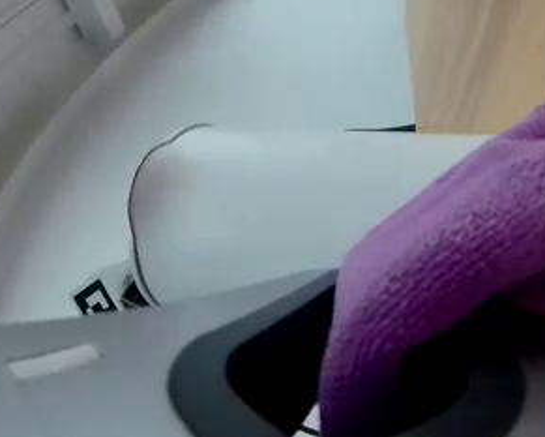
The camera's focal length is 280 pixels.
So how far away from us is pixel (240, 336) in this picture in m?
0.075 meters, roughly.

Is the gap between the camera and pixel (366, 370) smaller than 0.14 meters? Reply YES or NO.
YES

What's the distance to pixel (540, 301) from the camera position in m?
About 0.062 meters.

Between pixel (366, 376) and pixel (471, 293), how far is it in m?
That's roughly 0.038 meters.

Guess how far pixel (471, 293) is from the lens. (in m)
It's roughly 0.061 meters from the lens.

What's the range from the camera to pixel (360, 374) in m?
Close to 0.079 meters.

